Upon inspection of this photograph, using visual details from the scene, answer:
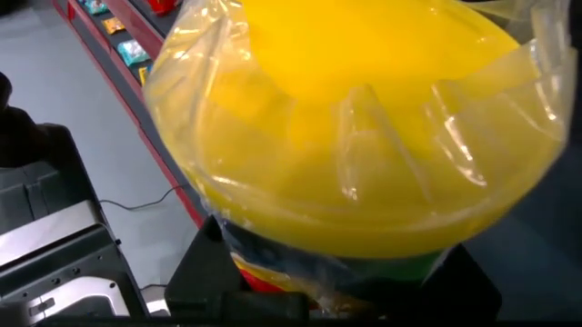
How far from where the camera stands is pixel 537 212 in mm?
290

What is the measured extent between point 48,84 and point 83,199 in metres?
1.604

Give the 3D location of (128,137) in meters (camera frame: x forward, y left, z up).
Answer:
(1.445, 0.772, 0.130)

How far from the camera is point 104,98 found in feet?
5.165

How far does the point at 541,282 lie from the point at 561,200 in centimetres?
9.9

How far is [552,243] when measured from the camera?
0.270 meters

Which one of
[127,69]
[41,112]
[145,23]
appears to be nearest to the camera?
[145,23]

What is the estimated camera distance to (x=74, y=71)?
1.689 meters

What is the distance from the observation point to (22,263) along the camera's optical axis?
415mm

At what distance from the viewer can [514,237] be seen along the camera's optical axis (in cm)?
27.2

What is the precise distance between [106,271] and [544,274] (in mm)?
506

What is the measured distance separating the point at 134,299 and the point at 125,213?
0.992 meters

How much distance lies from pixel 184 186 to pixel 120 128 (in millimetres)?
539

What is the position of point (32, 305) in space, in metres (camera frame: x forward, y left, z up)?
(0.398, 0.338, -0.186)

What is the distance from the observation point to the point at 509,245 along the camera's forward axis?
10.55 inches

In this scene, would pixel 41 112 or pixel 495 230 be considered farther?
pixel 41 112

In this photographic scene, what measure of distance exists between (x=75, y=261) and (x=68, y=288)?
0.036 meters

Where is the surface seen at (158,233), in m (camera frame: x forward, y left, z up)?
(1.221, 0.530, -0.283)

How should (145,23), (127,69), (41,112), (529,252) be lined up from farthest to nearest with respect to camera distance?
1. (41,112)
2. (127,69)
3. (145,23)
4. (529,252)

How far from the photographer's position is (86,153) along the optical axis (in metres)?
1.415

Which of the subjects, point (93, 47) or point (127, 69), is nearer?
point (127, 69)

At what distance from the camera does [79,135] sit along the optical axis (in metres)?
1.467

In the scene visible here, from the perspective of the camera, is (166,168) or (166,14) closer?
(166,14)
